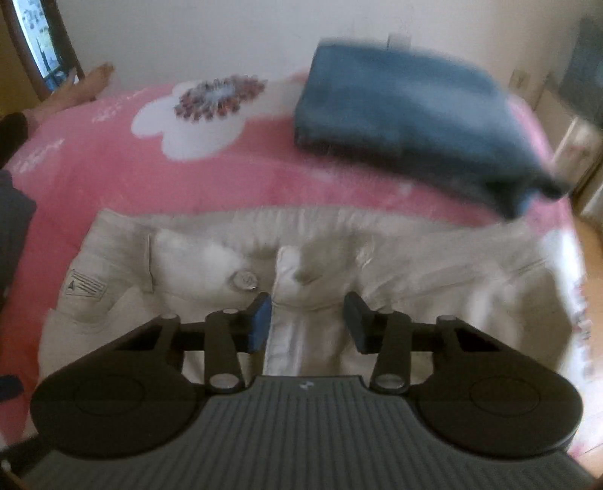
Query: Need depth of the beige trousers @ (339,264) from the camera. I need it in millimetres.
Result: 156 mm
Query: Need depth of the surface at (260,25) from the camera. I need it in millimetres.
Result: 864 mm
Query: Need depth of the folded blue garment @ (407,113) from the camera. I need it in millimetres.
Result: 185 mm
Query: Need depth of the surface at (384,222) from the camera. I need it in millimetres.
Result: 182 mm
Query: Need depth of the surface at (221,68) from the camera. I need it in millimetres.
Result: 1051 mm
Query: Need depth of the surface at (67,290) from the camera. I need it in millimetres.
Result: 157 mm
